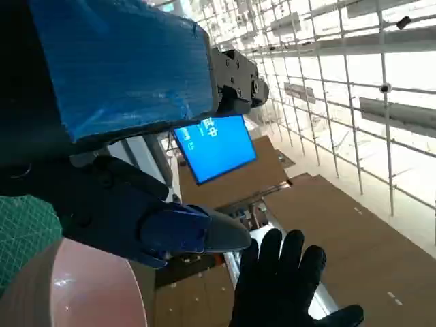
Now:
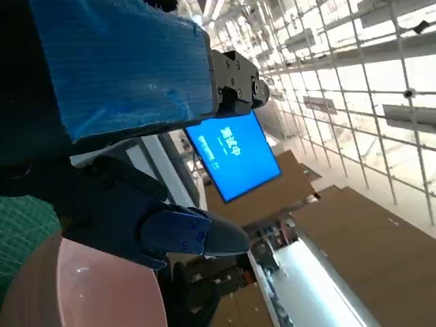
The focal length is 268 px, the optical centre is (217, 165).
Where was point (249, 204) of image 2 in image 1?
[223, 187]
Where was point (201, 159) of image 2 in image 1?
[177, 139]
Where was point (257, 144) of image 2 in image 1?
[236, 128]
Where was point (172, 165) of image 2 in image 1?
[146, 145]
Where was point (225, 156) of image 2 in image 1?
[201, 136]
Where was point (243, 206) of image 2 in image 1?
[217, 188]
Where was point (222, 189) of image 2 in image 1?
[196, 170]
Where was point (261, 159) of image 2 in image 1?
[238, 143]
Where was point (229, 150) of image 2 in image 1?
[205, 131]
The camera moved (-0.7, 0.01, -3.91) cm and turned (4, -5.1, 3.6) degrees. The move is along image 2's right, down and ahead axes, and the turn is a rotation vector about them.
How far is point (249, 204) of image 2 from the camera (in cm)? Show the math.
Match in image 1: (223, 187)
Lens distortion: small
Corrected for the turn = (223, 187) rotated by (-4, 5.1, -3.6) degrees = (249, 205)
Disparity in y = 205 - 204 = 1 px, too small to triangulate
Depth ≈ 382.0 cm
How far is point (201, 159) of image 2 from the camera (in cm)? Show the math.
Match in image 1: (177, 139)
Lens distortion: small
Corrected for the turn = (177, 139) rotated by (-4, 5.1, -3.6) degrees = (200, 160)
Disparity in x = 200 - 201 = -1 px, too small to triangulate
Depth ≈ 130.9 cm
